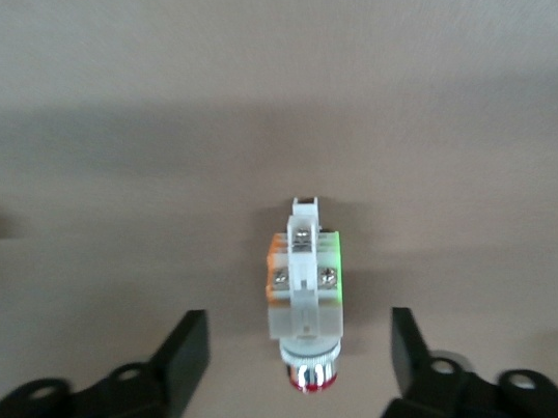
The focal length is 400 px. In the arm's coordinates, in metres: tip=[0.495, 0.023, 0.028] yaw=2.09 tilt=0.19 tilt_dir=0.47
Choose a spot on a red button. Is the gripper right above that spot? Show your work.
Red button: pixel (308, 283)
Spot straight below the gripper: (300, 325)
Gap right in the picture ≈ 0.004 m
Gap up in the picture ≈ 0.021 m
Picture right, in the arm's axes = (cos(yaw), sin(yaw)) = (cos(2.09), sin(2.09)) = (-0.496, 0.868)
Picture up, in the arm's axes = (-sin(yaw), cos(yaw)) = (-0.868, -0.496)
Move = gap right * picture right + gap up * picture up = 0.004 * (-0.496, 0.868) + 0.021 * (-0.868, -0.496) = (-0.020, -0.007) m
Target = tip + move = (0.495, 0.023) + (-0.020, -0.007) = (0.475, 0.016) m
Distance to move = sqrt((-0.020)^2 + (-0.007)^2) = 0.021 m
Lined up (within 0.02 m)? 0.021 >= 0.02, so no
